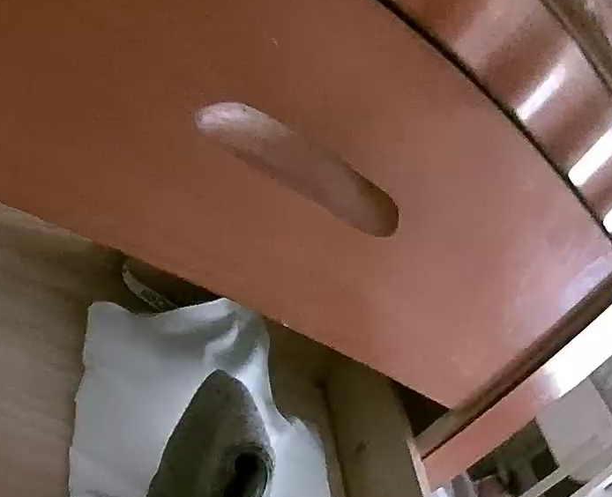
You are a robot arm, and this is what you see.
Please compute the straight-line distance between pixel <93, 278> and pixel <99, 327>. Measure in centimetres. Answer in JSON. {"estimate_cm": 5.1}
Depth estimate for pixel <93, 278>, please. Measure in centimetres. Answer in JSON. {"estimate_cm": 33.1}
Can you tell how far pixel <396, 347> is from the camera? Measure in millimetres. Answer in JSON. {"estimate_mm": 283}
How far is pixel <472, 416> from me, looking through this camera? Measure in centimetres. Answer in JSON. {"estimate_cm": 32.5}
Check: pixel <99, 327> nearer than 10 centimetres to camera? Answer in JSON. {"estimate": false}
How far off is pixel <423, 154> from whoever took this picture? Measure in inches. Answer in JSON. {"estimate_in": 8.8}
